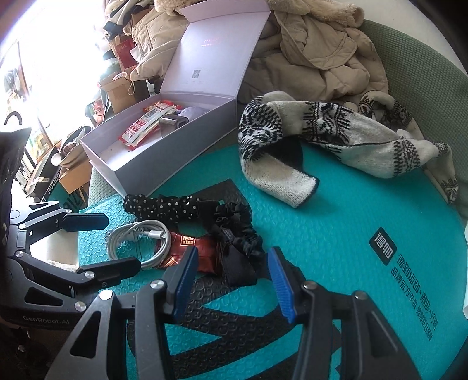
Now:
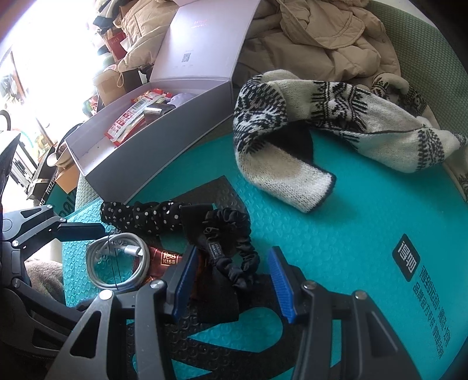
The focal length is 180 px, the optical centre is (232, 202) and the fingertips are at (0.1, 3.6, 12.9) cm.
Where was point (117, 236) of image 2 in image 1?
[141, 223]
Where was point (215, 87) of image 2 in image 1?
[223, 105]
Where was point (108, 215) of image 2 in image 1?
[133, 205]
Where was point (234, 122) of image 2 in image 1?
[239, 136]
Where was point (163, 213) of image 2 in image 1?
[183, 204]
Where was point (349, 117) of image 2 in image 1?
[334, 132]
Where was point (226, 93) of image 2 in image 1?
[232, 109]
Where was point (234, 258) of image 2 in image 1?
[243, 238]
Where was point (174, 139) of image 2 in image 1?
[188, 147]
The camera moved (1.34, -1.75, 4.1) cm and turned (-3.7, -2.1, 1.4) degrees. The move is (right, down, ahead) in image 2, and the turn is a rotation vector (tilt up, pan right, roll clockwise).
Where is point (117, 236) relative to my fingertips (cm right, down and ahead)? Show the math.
Same point in image 1: (141, 223)
Lens distortion: too large to triangulate
Depth ≈ 13.1 cm
Right of the camera ≈ -10.0 cm
Down from the camera ≈ 3.0 cm
From the fingertips = (right, down, depth) − fingertips = (-10.0, 3.0, 13.1) − (0.1, 3.6, 12.9) = (-10.1, -0.6, 0.2) cm
Between the fingers? no
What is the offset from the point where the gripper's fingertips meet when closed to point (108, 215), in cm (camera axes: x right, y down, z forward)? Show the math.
Same point in image 1: (133, 205)
Lens distortion: too large to triangulate
Depth ≈ 13.6 cm
Right of the camera ≈ -11.3 cm
Down from the camera ≈ 1.2 cm
From the fingertips = (right, down, depth) − fingertips = (-11.3, 1.2, 13.6) − (0.1, 3.6, 12.9) = (-11.4, -2.4, 0.7) cm
Between the fingers? no
